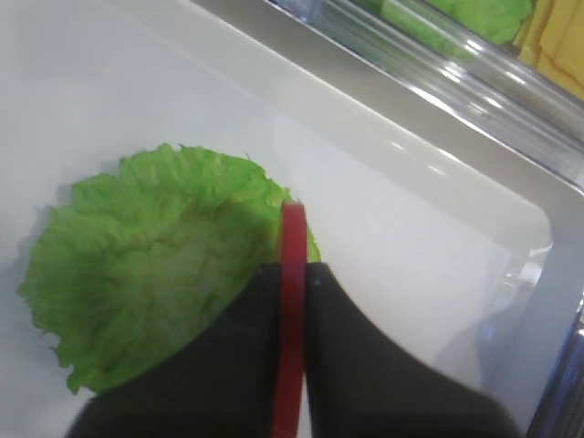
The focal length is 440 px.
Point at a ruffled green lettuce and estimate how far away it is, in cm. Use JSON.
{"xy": [145, 292], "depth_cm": 18.6}
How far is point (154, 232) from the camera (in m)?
0.187
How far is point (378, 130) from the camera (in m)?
0.232
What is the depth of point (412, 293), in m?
0.231
